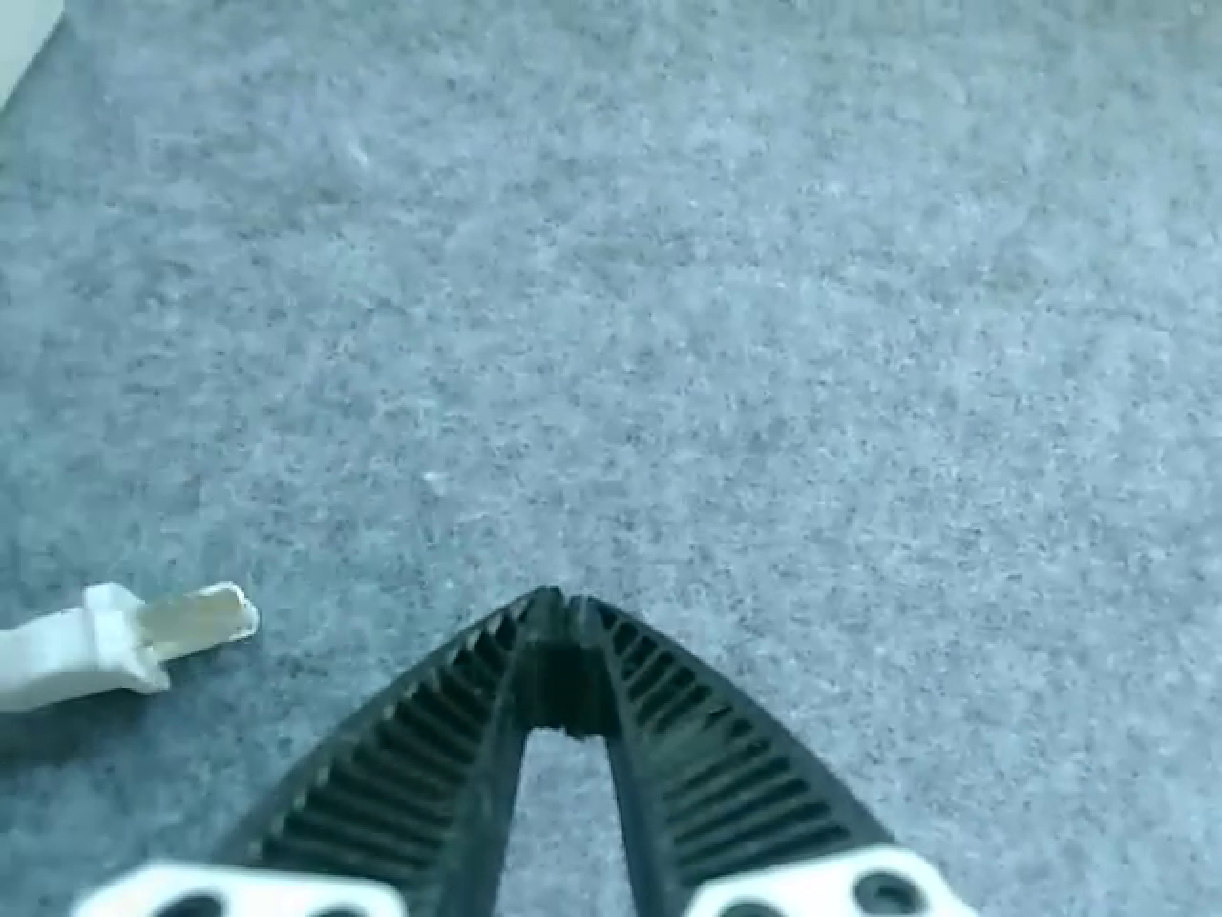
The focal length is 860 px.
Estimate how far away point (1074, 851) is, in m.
0.16
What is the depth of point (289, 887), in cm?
7.4
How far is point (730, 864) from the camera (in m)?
0.08
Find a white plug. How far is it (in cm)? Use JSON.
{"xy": [96, 644], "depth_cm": 11.9}
